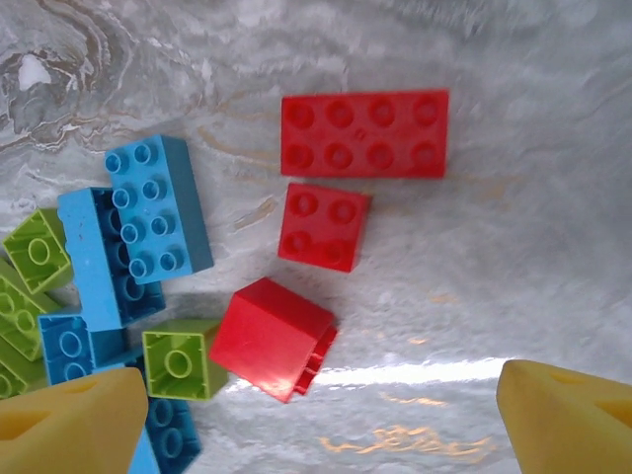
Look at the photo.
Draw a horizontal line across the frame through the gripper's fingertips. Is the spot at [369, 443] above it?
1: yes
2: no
2
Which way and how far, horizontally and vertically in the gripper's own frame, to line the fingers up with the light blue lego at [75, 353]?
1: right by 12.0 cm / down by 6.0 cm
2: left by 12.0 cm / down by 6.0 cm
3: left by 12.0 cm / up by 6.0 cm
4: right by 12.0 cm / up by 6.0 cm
2
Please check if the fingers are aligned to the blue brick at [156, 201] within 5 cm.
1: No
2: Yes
1
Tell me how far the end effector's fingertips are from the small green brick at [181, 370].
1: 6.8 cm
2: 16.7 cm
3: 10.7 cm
3
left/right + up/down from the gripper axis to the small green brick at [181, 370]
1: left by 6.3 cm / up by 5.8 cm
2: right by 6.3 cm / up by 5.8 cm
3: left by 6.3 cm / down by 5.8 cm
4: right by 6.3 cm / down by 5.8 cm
3
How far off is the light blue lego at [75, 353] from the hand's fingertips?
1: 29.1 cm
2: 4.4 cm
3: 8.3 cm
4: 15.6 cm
4
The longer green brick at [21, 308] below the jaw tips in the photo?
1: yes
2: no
2
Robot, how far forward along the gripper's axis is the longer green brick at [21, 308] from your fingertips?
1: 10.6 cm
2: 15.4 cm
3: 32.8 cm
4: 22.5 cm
1
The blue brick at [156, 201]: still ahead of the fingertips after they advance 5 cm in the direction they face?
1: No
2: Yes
2
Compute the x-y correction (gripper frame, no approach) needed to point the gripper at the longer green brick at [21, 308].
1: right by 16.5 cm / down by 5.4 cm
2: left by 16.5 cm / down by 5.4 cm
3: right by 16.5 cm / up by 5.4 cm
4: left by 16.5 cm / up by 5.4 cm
2
